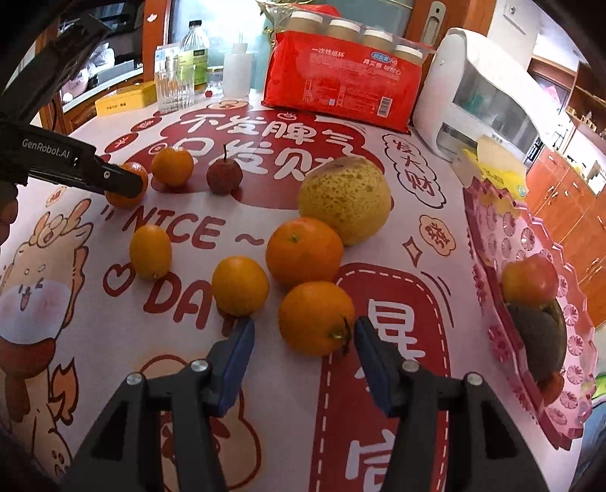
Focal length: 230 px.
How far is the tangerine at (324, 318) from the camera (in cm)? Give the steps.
Real size ≈ 3.7 cm
Edge pixels: (278, 318), (354, 318)
Size in pixels = 354 - 278 = 76 px
Depth = focal length * real size / size in pixels = 230 * 3.7 / 76 = 11.2 cm
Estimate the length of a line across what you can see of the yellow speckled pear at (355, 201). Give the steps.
Real size ≈ 6.2 cm
Edge pixels: (311, 172), (385, 222)
Size in pixels = sqrt((385 - 311)^2 + (222 - 172)^2) = 89 px
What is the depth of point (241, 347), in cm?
9.3
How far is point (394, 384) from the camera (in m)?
0.07
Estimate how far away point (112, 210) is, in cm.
16.0
